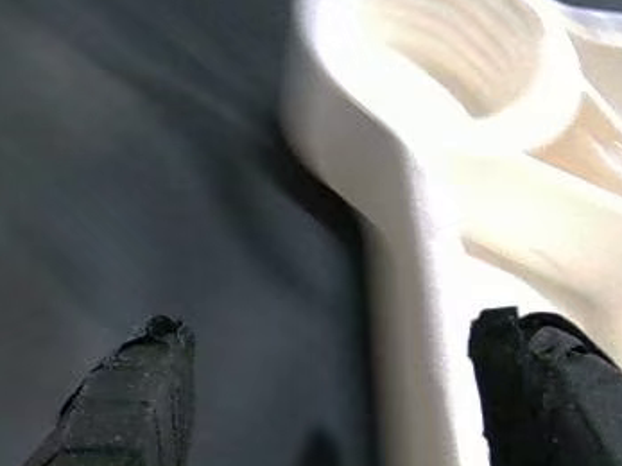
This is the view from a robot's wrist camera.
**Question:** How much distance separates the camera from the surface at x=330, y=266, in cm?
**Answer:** 15.5cm

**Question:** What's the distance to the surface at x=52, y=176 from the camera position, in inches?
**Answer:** 6.0in

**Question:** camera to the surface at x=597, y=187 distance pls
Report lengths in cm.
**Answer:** 17.3cm

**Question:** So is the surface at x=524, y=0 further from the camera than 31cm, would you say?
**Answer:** No

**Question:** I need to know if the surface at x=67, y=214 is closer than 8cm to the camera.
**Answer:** No

